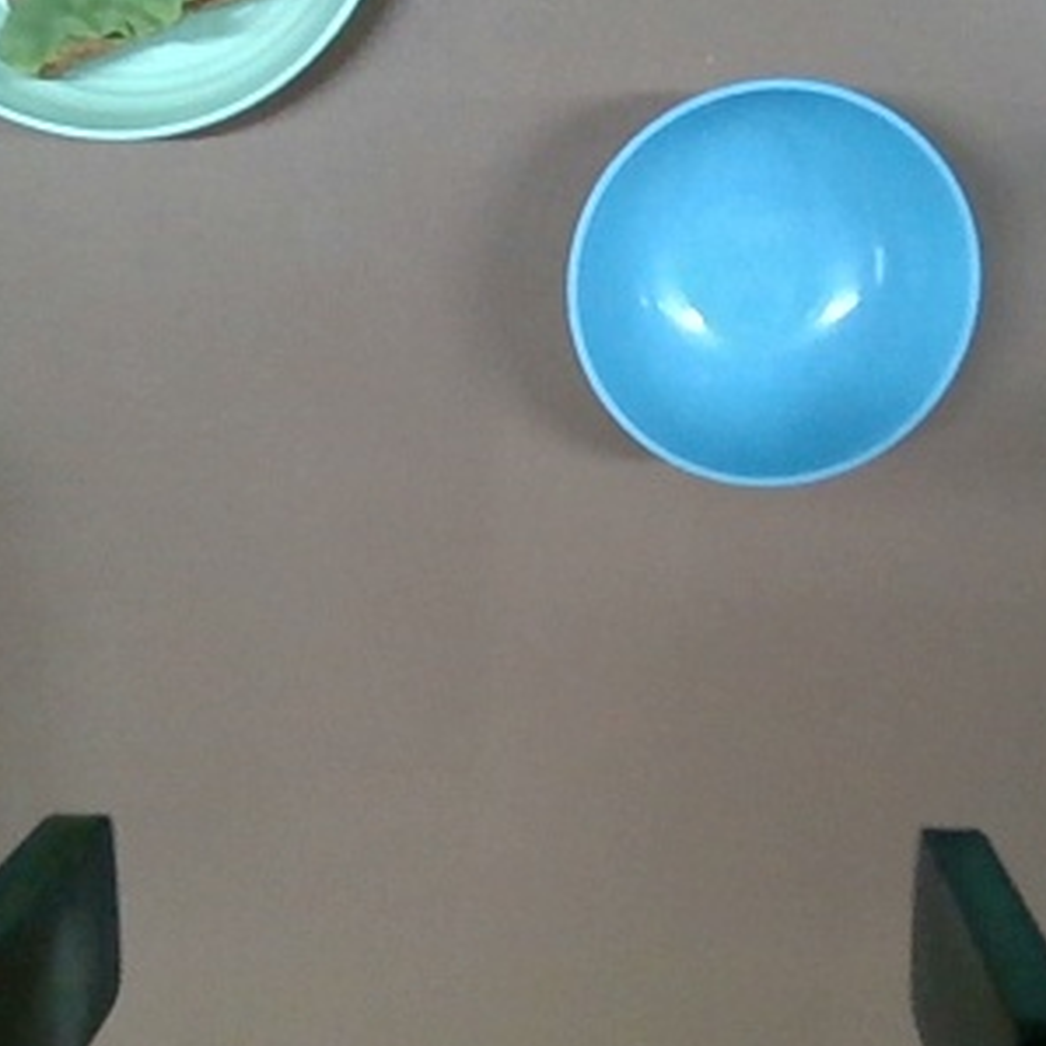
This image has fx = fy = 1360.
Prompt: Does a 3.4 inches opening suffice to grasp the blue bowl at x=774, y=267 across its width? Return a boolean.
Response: false

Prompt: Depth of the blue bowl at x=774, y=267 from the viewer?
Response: 19.4 inches or so.

